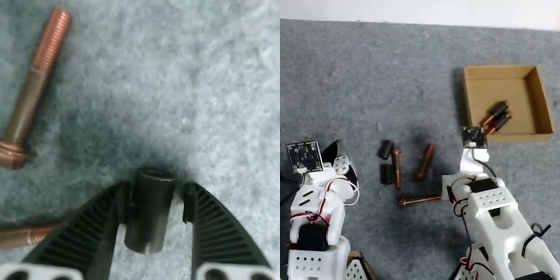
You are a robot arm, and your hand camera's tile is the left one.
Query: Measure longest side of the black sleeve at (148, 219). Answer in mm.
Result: Approximately 34 millimetres.
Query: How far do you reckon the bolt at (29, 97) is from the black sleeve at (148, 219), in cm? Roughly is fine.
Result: approx 7 centimetres
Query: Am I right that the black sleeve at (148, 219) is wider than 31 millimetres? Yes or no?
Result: No.
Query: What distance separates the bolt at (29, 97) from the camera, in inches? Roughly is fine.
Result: Looks like 4 inches.
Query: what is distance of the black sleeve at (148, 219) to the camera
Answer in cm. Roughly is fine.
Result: Close to 11 centimetres.
